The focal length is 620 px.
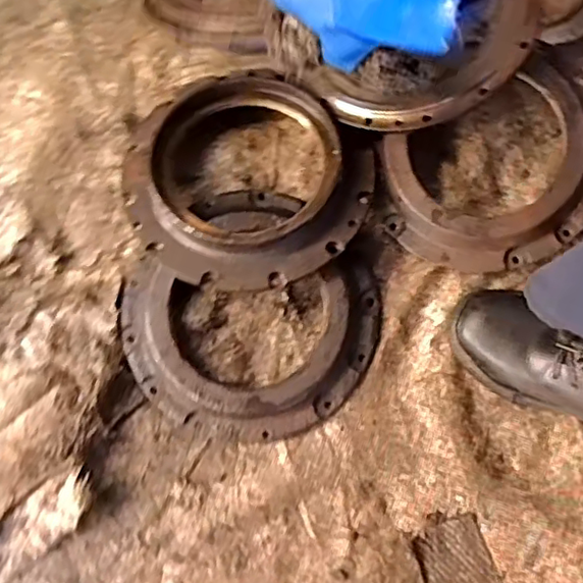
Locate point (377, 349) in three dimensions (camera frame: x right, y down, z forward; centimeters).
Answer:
(8.6, 5.7, 61.2)

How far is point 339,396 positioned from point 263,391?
0.249 feet

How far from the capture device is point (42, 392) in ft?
2.045

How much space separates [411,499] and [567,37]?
1.603 feet

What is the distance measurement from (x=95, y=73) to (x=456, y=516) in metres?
0.583

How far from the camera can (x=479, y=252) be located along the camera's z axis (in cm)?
60.4

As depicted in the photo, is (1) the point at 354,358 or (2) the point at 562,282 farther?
(1) the point at 354,358

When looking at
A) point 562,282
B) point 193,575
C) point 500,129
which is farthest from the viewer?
point 500,129

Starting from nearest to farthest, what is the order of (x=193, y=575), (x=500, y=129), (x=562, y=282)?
1. (x=562, y=282)
2. (x=193, y=575)
3. (x=500, y=129)

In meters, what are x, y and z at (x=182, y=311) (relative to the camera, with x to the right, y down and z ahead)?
(-0.107, 0.020, 0.626)

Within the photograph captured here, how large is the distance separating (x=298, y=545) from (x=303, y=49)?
17.17 inches

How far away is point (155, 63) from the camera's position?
68.0 centimetres

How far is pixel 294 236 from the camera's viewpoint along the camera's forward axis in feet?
1.956

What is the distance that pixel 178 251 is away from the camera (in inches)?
23.62

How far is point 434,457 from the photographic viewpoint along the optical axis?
0.590 meters

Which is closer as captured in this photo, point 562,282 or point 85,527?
point 562,282

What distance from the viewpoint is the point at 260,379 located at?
61.9cm

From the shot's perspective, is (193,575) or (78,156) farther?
(78,156)

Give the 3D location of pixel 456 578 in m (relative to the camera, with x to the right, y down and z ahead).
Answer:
(0.153, 0.265, 0.569)

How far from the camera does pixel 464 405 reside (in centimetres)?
60.1

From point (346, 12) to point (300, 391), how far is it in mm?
330

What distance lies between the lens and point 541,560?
0.562 meters

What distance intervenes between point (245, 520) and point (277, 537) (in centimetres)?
3.4
